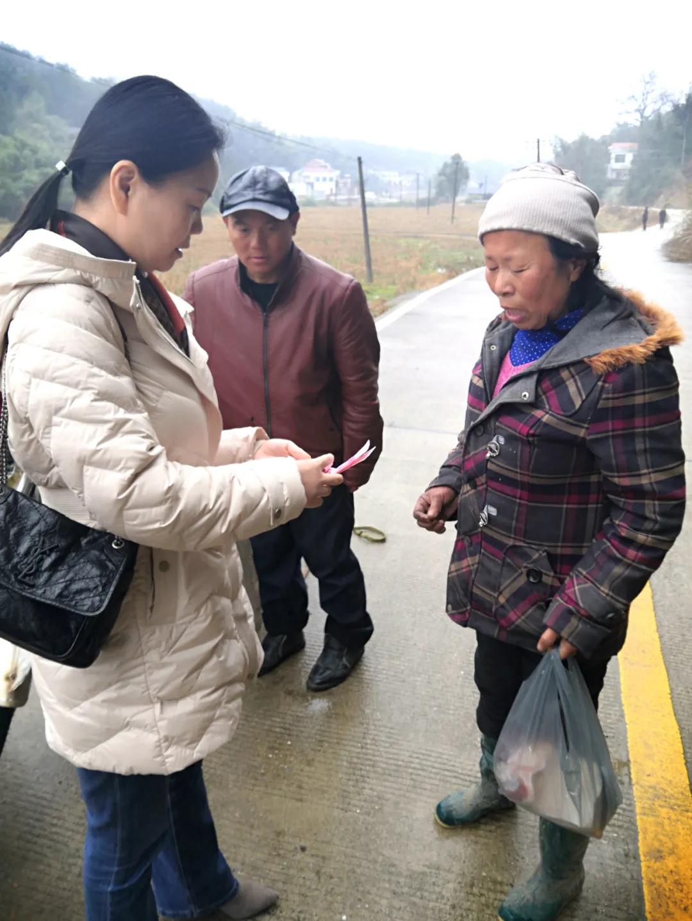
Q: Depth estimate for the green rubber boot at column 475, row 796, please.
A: 1.90 meters.
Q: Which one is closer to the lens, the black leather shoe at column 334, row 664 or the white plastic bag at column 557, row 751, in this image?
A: The white plastic bag.
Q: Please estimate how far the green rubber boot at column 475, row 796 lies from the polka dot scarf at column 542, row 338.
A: That's roughly 0.99 meters.
